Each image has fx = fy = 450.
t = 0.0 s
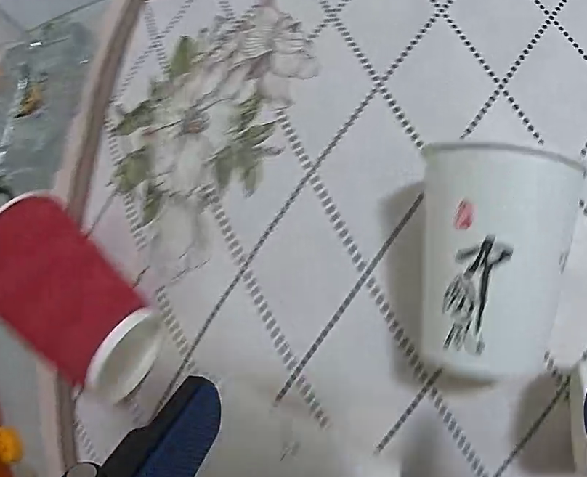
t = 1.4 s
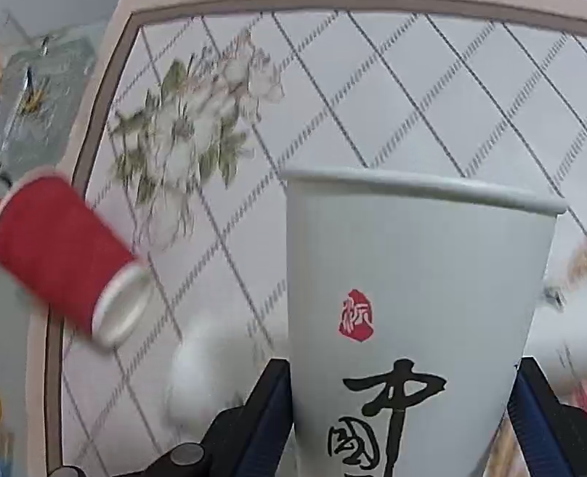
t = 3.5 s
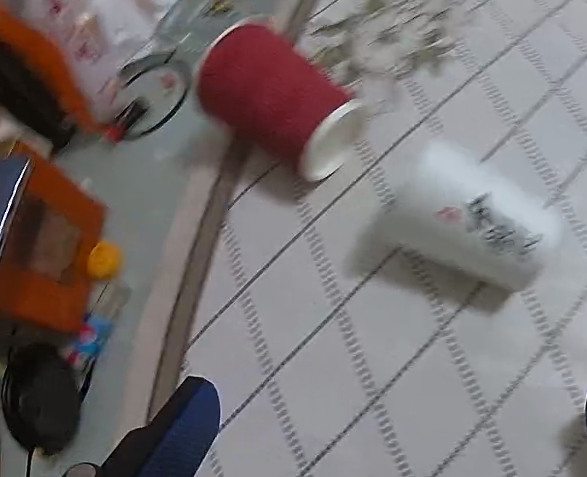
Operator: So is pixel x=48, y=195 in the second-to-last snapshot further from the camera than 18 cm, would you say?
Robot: yes
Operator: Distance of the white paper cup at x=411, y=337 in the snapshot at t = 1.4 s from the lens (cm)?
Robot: 8.0 cm
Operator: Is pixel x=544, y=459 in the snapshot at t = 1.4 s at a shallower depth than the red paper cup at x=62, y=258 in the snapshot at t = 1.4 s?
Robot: yes
